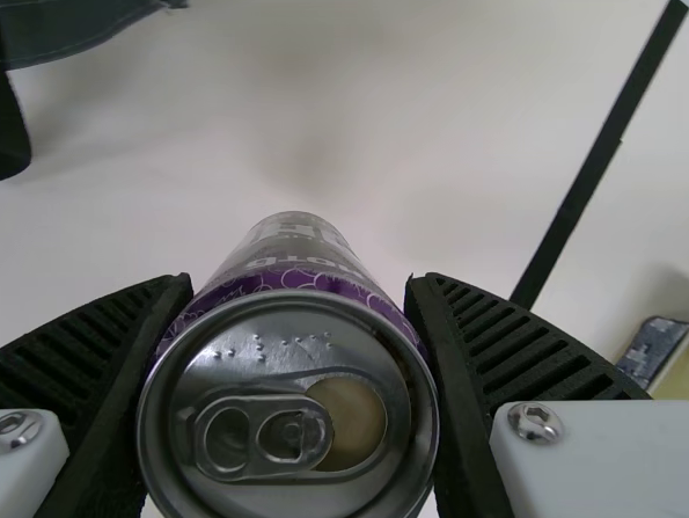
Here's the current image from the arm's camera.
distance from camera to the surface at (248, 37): 31.6 centimeters
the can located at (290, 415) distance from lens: 8.0 centimeters
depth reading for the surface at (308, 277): 8.6 centimeters
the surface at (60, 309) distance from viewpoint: 30.8 centimeters
